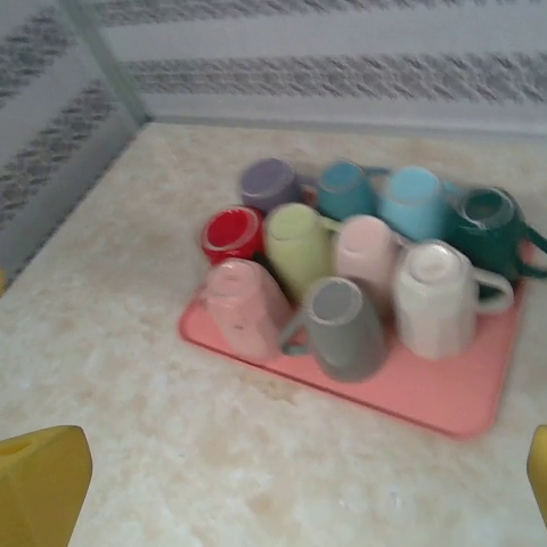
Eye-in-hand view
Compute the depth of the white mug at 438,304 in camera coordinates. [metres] 0.394 metres
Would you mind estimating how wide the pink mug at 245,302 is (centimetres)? 7.2 centimetres
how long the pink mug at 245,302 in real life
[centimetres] 11.9 centimetres
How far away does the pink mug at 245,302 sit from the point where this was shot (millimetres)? 435 millimetres
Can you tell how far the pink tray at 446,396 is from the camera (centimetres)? 44.2 centimetres
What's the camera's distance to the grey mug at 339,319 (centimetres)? 40.2 centimetres
